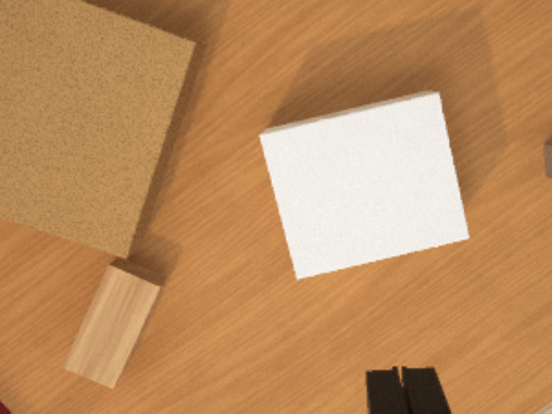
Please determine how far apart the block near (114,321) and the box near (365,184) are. It's about 19.0 cm.
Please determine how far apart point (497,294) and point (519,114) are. It's about 12.6 cm.
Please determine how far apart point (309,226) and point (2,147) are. It's about 18.9 cm.
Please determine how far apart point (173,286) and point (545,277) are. It's about 25.8 cm.
